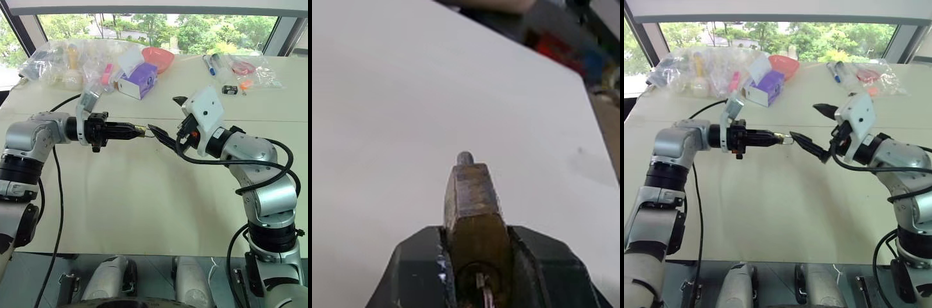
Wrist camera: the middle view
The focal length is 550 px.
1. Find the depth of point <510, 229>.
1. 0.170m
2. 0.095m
2
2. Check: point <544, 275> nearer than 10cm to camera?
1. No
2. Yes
2
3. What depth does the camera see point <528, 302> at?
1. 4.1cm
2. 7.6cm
2
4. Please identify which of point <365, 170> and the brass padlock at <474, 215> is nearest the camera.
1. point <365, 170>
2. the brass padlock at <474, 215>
2
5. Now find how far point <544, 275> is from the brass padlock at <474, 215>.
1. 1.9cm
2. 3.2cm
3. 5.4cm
1
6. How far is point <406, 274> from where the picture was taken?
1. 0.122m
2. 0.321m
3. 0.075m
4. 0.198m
3
